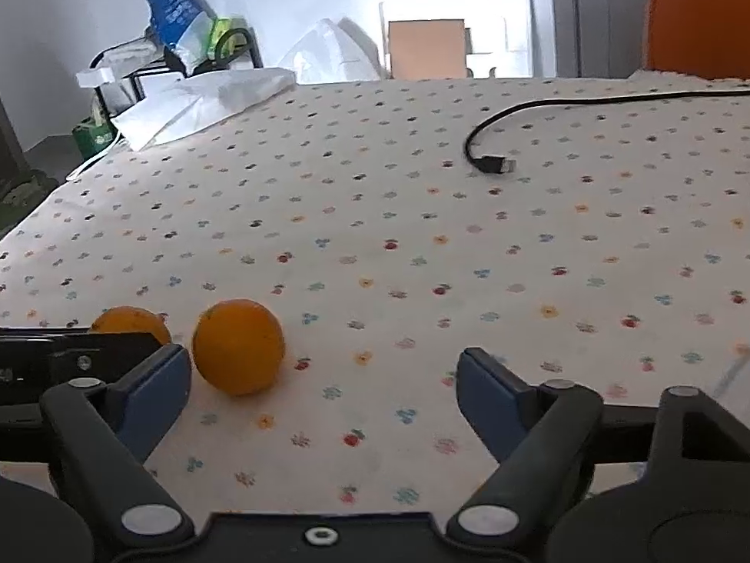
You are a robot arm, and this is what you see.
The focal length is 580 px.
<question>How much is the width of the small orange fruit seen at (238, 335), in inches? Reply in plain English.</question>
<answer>A grasp on the small orange fruit seen at (238, 335) requires a jaw opening of about 1.5 inches.</answer>
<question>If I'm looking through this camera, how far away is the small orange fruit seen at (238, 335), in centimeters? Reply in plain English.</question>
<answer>In this image, the depth of the small orange fruit seen at (238, 335) is roughly 21.7 centimeters.</answer>
